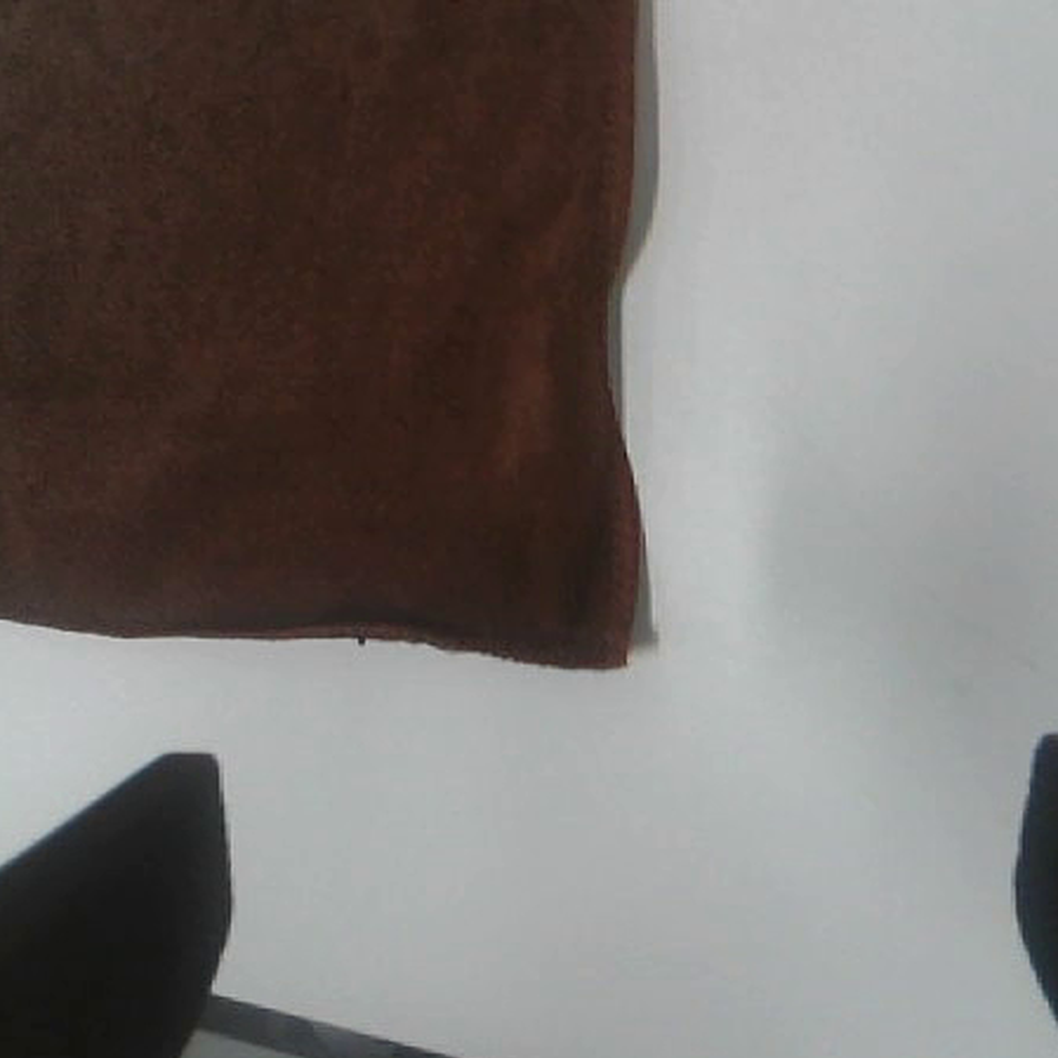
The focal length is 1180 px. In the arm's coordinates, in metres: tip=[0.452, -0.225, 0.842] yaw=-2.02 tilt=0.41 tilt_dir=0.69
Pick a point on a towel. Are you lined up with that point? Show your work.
Towel: pixel (239, 307)
Where the gripper would land: (808, 600)
Offset right in the image ≈ -0.119 m
Offset up in the image ≈ 0.049 m
Image right, in the arm's axes = (cos(yaw), sin(yaw)) = (cos(-2.02), sin(-2.02)) = (-0.434, -0.901)
Image up, in the arm's axes = (-sin(yaw), cos(yaw)) = (0.901, -0.434)
Move = offset right × image right + offset up × image up = -0.119 × (-0.434, -0.901) + 0.049 × (0.901, -0.434) = (0.096, 0.086) m
New position = tip + move = (0.452, -0.225) + (0.096, 0.086) = (0.548, -0.139) m
Length of the move = √(0.096² + 0.086²) = 0.129 m
Lined up (within 0.02 m)? 0.129 ≥ 0.02, so no
